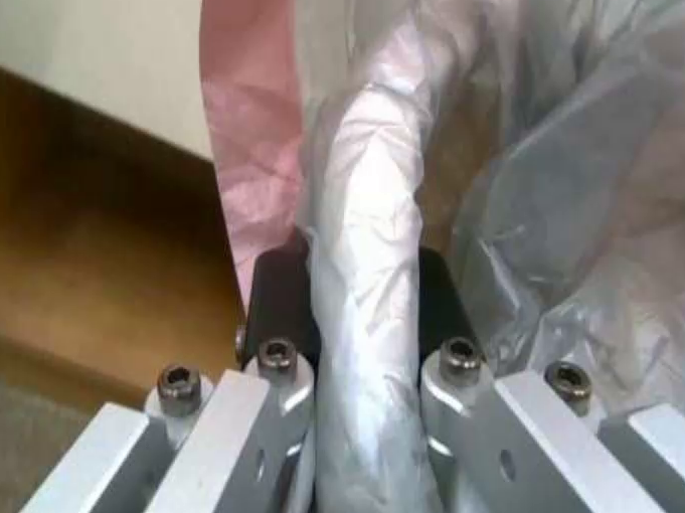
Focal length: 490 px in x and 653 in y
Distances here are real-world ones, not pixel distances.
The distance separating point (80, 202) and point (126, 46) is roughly 33.0 cm.
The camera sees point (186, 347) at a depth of 53.0 cm.
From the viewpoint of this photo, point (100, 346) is 48.5 cm away.
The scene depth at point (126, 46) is 32.7 cm.
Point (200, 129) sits 35.8 cm from the camera.
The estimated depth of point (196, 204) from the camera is 69.1 cm.
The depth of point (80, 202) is 59.6 cm.
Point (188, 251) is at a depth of 62.3 cm.
